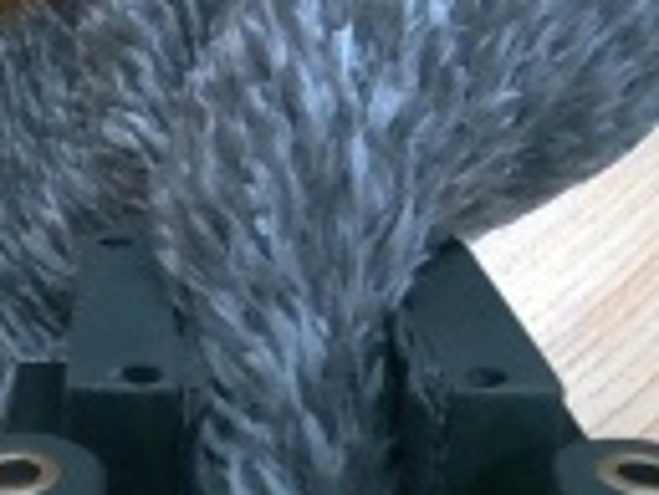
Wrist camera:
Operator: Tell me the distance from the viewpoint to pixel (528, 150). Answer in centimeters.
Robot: 10.6 centimeters
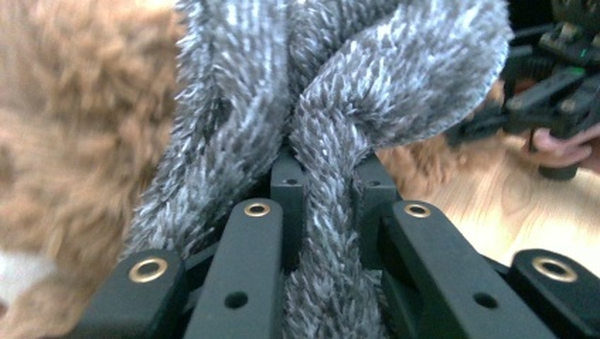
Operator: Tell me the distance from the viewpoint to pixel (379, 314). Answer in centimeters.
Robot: 8.0 centimeters
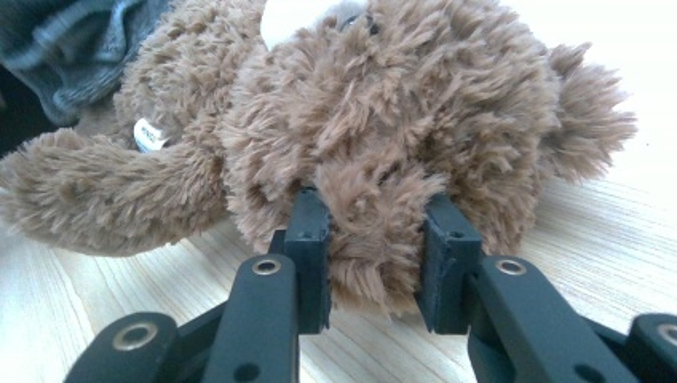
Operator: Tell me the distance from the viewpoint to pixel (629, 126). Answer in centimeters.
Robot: 9.8 centimeters
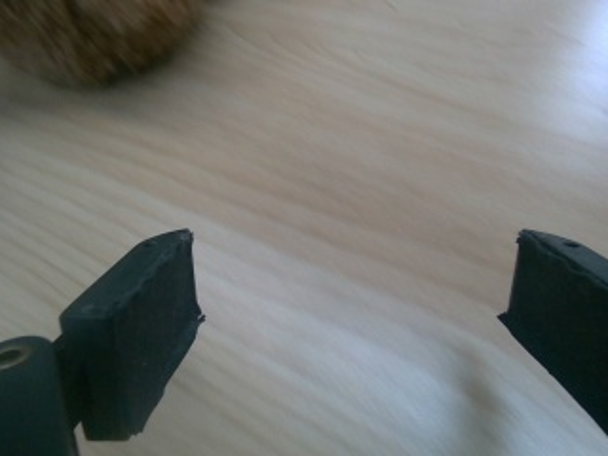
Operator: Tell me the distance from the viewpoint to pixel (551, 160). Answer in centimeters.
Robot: 16.1 centimeters
